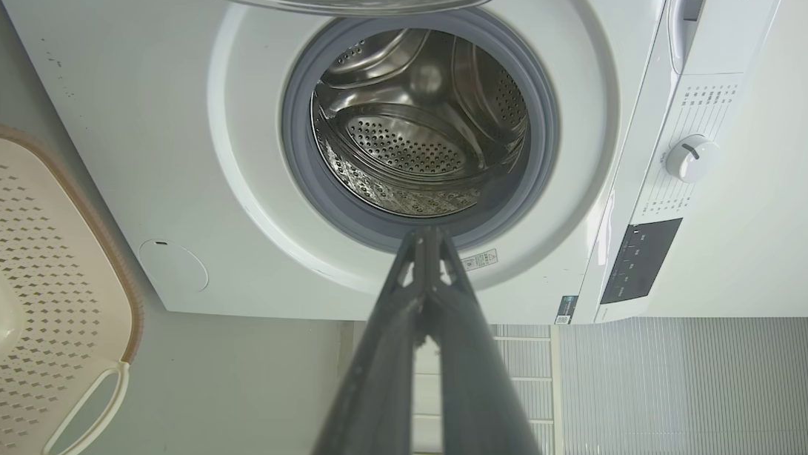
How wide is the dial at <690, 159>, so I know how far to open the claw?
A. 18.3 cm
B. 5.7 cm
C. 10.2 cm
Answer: B
